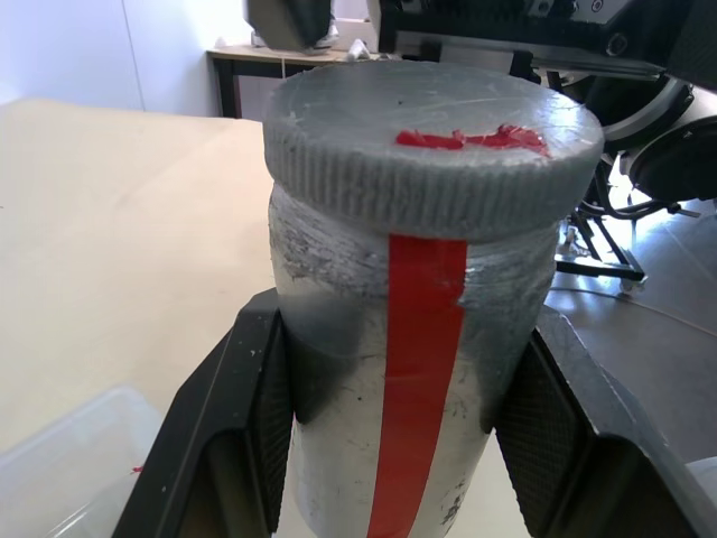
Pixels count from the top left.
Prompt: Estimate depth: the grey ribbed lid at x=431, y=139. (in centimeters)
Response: About 5.5 centimeters

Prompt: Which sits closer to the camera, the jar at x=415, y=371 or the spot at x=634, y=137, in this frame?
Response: The jar at x=415, y=371

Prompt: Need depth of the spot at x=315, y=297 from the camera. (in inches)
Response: About 2.4 inches

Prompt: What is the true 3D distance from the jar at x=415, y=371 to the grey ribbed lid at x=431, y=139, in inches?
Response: About 1.2 inches

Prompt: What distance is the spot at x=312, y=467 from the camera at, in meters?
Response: About 0.088 meters

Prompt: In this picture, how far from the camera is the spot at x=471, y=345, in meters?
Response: About 0.061 meters

